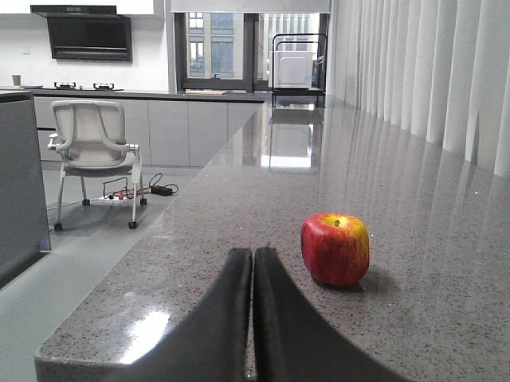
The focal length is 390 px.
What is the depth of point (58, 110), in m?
2.470
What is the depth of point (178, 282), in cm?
40.2
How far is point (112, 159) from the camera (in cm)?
266.6
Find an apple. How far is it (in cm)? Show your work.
Location: (335, 249)
Edge pixels: (335, 213), (335, 286)
Apparent span = 286 - 213 = 73 px
Actual span ~ 7.4 cm
Distance = focal length * actual span / apparent span = 390 * 7.4 / 73 = 39.5 cm
